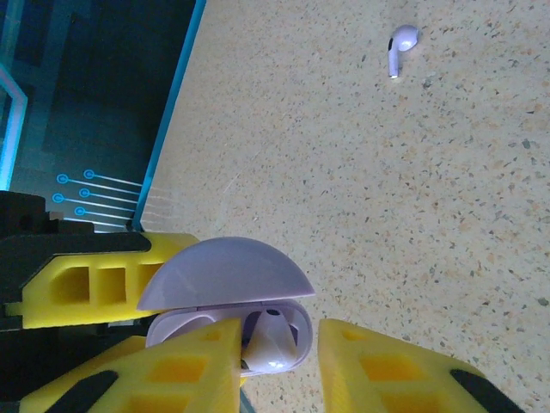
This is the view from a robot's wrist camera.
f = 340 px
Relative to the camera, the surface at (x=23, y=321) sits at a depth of nine centimetres.
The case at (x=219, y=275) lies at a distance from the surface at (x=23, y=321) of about six centimetres.
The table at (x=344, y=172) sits twenty-five centimetres from the camera.
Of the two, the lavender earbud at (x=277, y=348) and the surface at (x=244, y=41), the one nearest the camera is the lavender earbud at (x=277, y=348).
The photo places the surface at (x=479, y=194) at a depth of eighteen centimetres.
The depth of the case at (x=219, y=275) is eight centimetres.
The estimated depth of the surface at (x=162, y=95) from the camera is sixty-four centimetres.
